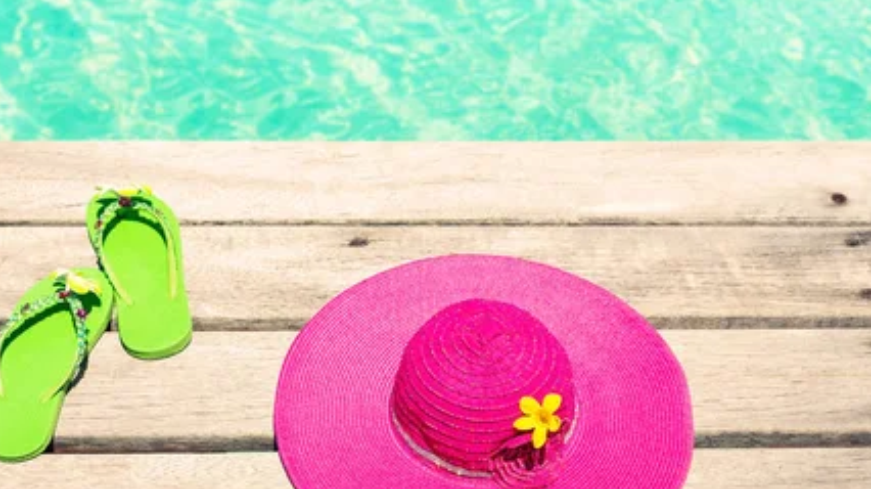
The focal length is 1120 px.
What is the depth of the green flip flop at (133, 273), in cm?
236.9
